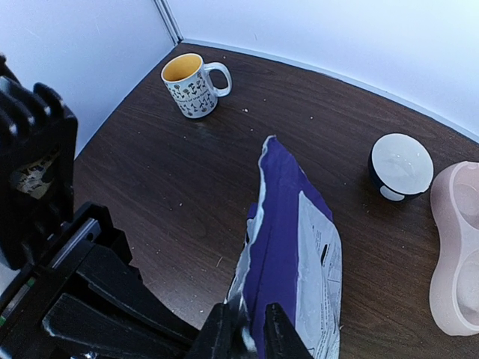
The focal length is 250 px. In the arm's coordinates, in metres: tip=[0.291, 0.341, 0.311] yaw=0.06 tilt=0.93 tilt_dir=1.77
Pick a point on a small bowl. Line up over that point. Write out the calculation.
Small bowl: at (401, 167)
Spot straight below the gripper: (247, 313)
Offset right in the image ≈ 0.226 m
Offset up in the image ≈ 0.201 m
Image right, in the arm's axes = (cos(yaw), sin(yaw)) = (cos(0.06), sin(0.06)) = (0.998, 0.060)
Image up, in the arm's axes = (-sin(yaw), cos(yaw)) = (-0.060, 0.998)
Move = offset right × image right + offset up × image up = 0.226 × (0.998, 0.060) + 0.201 × (-0.060, 0.998) = (0.213, 0.214) m
New position = tip + move = (0.291, 0.341) + (0.213, 0.214) = (0.504, 0.555) m
Length of the move = √(0.213² + 0.214²) = 0.302 m
Lined up to begin with (within 0.02 m)? 0.302 ≥ 0.02, so no
